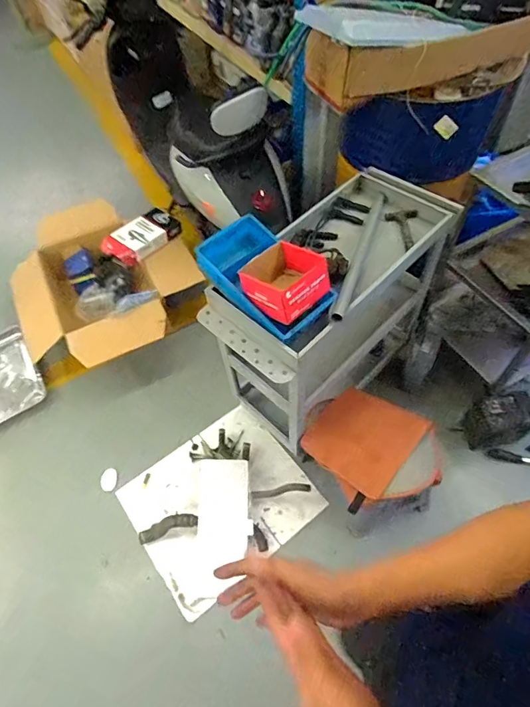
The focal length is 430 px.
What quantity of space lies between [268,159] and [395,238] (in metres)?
0.652

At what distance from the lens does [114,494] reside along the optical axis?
63.61 inches

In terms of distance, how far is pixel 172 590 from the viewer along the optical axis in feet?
4.665

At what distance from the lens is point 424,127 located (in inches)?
60.50

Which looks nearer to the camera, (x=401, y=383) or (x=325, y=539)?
(x=325, y=539)

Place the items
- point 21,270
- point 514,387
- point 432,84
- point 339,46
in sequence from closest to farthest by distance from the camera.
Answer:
point 339,46, point 432,84, point 514,387, point 21,270

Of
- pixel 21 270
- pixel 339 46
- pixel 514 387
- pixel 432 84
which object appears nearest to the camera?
pixel 339 46

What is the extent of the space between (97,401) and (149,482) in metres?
0.427

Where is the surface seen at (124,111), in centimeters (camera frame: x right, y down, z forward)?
(-75.4, -129.6, 229.6)

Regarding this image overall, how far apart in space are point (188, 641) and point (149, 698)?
184 mm

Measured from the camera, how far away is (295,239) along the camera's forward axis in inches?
53.40

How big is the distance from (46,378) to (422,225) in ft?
5.949

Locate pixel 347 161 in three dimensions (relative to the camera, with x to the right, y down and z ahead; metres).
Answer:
(0.360, -0.835, 1.865)

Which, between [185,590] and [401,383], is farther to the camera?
[401,383]

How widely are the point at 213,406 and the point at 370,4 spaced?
1.500 m

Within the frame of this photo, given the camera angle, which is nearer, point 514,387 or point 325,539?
point 325,539

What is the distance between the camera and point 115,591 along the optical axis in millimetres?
1441

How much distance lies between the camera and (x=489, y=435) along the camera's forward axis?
1.600 metres

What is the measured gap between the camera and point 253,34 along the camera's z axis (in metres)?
1.929

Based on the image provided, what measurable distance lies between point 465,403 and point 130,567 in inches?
55.76

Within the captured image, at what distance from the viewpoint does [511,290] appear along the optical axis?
4.807 feet

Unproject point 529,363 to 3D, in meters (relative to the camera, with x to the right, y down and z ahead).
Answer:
(1.062, 0.041, 1.716)

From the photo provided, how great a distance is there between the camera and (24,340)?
204.2 cm
